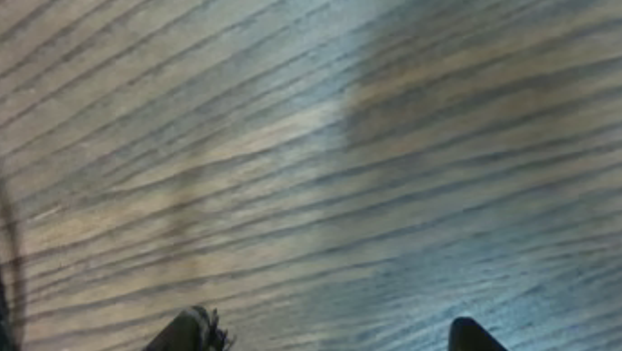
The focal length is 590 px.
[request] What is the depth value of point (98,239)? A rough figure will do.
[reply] ~20 cm.
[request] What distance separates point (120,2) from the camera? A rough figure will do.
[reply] ~18 cm.
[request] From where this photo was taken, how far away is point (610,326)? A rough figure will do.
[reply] ~17 cm.
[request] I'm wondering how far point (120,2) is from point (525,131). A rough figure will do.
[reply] ~12 cm.
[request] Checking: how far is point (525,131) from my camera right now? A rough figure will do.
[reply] ~16 cm.
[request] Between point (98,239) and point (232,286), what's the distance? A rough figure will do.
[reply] ~5 cm.
